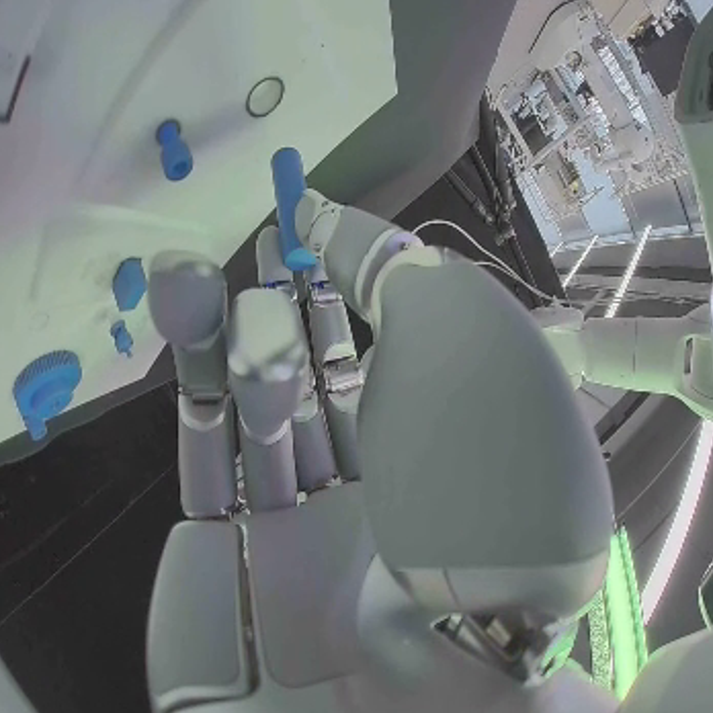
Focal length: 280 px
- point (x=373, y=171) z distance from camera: 31.7 cm
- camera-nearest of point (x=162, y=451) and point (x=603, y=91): point (x=162, y=451)
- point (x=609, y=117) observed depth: 140.8 cm
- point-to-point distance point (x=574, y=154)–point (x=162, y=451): 465.3 cm
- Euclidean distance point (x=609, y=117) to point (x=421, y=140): 281.2 cm
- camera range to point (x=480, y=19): 15.1 cm
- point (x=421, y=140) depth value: 32.6 cm
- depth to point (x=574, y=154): 257.6 cm
